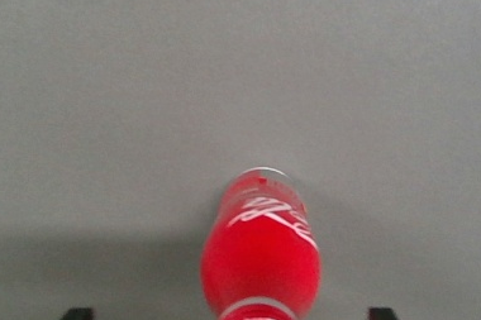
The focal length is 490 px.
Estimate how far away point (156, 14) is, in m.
0.297
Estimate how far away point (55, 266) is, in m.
0.318
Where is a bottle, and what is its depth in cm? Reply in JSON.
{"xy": [260, 267], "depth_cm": 15.9}
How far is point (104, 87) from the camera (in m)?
0.303
